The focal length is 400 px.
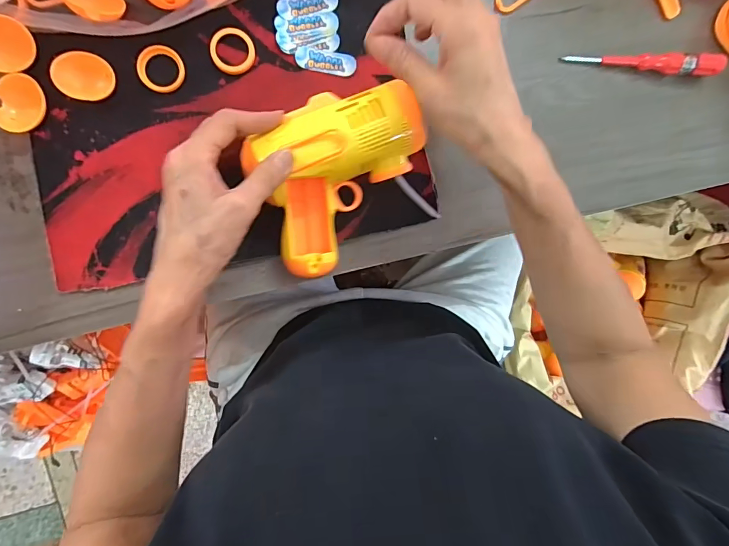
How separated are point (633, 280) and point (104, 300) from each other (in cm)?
72.8

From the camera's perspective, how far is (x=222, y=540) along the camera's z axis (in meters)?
0.190

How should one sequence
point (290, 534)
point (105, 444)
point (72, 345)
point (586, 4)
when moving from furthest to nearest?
point (72, 345) → point (586, 4) → point (105, 444) → point (290, 534)

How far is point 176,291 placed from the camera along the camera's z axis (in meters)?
0.250

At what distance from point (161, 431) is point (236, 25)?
0.322 meters

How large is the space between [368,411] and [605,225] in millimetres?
504

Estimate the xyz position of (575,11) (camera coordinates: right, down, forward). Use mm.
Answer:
(195, -242, 363)

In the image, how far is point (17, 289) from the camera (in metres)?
0.323

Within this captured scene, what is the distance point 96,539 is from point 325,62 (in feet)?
1.272

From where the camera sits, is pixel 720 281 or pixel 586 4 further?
pixel 720 281

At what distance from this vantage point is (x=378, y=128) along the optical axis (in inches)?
11.59

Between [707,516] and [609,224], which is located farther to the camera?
[609,224]

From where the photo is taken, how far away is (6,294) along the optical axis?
32.2cm

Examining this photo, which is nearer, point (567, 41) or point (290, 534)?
point (290, 534)

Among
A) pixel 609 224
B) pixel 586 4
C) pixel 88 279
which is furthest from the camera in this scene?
pixel 609 224

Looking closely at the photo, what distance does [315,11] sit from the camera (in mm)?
335

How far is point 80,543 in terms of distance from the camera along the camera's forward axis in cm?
25.7

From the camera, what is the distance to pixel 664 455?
0.230 meters

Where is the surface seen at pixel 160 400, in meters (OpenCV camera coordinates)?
(-0.142, 0.089, 0.279)

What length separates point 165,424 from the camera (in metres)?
0.287

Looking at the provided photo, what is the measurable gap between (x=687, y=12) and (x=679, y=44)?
0.092 ft

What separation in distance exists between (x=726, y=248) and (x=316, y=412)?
0.716 metres

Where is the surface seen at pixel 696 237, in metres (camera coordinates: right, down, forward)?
(0.514, -0.055, 0.610)
